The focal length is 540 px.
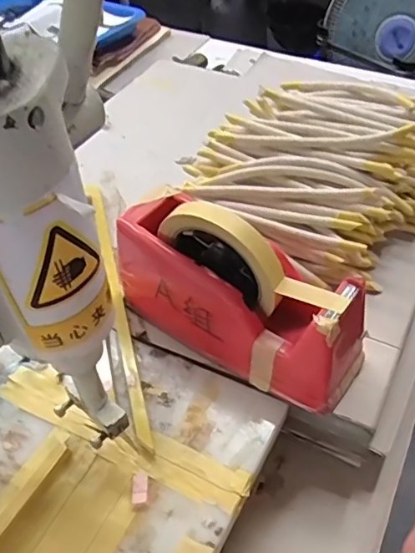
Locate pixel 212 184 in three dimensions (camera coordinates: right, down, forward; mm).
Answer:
(6, -86, 514)

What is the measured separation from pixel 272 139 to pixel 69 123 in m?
0.273

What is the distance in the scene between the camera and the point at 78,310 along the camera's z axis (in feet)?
0.860

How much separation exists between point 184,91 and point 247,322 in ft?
1.399

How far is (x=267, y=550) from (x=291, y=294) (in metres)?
0.191

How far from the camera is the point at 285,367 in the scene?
382mm

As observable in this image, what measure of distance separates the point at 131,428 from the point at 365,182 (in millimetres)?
290

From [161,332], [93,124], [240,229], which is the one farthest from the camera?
[161,332]

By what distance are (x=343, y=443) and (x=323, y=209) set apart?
0.202 m

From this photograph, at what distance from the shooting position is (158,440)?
39.3 cm

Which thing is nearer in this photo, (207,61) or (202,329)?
(202,329)

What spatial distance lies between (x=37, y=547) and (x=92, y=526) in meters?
0.035

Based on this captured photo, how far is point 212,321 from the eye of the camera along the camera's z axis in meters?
0.401

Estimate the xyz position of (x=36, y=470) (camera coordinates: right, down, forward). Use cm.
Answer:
(-11.7, 13.4, 37.7)

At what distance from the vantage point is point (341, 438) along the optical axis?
1.385ft

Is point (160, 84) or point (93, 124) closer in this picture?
point (93, 124)

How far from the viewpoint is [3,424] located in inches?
16.11

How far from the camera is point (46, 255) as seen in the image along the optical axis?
0.231 metres

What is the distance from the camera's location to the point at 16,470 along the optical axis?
15.19 inches

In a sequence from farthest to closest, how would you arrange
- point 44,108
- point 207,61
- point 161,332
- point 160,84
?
1. point 207,61
2. point 160,84
3. point 161,332
4. point 44,108

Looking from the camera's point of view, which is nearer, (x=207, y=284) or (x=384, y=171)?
(x=207, y=284)

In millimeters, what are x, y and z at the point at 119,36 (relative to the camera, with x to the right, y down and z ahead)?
(-136, -376, 879)

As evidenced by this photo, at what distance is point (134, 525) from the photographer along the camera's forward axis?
13.98 inches
